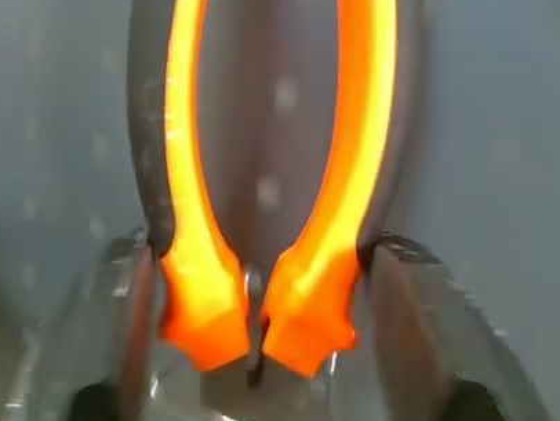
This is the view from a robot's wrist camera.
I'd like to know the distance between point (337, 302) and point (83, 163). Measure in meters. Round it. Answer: 0.08m.
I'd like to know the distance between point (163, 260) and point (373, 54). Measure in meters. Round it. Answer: 0.06m.
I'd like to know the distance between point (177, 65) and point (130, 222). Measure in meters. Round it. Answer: 0.06m.
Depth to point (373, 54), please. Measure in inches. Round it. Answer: 5in.
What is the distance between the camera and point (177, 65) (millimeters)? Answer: 114mm.
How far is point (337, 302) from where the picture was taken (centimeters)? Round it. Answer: 13cm.
